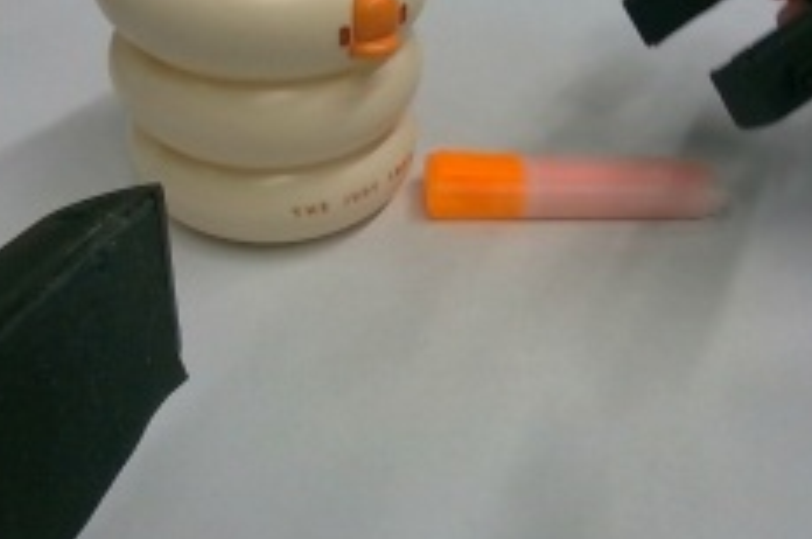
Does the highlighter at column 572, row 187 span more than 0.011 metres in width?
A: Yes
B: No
A
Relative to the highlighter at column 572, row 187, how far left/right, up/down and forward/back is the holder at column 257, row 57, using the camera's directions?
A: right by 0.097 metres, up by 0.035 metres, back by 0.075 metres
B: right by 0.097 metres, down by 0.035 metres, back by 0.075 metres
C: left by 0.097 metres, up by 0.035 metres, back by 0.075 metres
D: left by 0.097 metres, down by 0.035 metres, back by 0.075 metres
C
